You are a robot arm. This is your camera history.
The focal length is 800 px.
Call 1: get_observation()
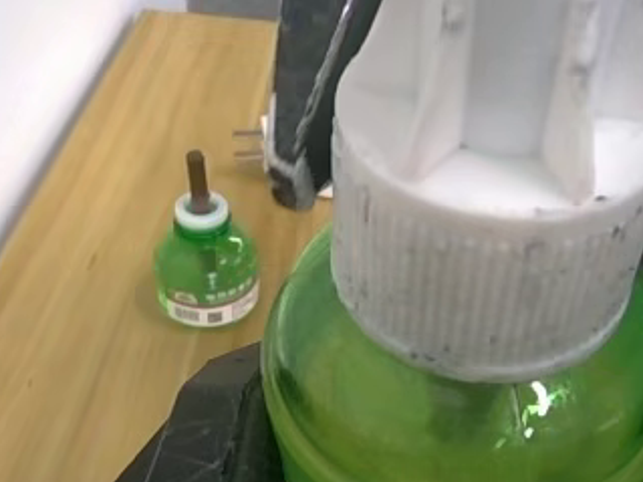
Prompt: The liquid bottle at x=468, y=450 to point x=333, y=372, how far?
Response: about 1.3 cm

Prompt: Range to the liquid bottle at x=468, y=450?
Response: about 6.4 cm

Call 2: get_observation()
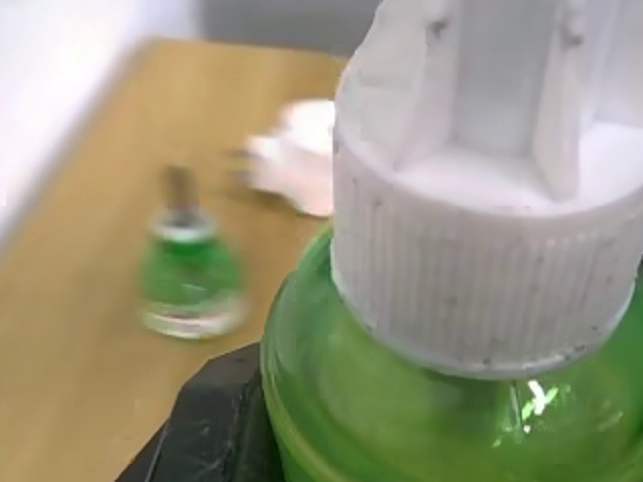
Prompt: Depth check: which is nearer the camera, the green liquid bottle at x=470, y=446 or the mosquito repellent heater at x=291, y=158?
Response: the green liquid bottle

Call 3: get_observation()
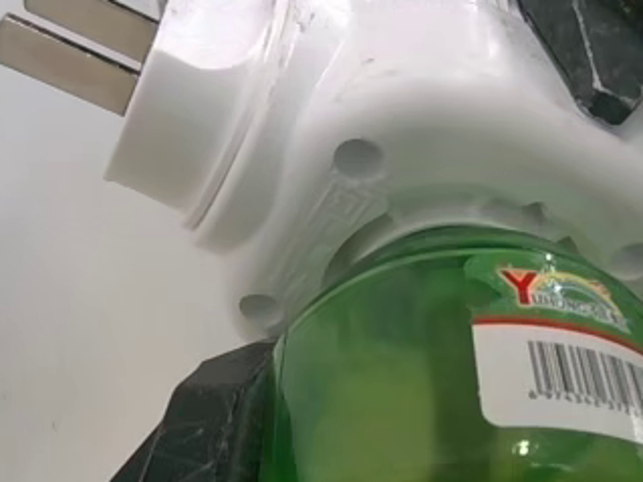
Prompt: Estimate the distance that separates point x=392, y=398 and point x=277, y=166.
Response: about 3.3 cm

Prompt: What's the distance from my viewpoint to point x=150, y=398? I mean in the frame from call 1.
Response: about 32.2 cm

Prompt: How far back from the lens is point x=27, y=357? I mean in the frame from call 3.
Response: about 36.9 cm

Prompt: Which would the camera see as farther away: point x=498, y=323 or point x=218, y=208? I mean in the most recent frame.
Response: point x=218, y=208

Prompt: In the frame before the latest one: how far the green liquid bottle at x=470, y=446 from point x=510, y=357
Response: about 0.9 cm

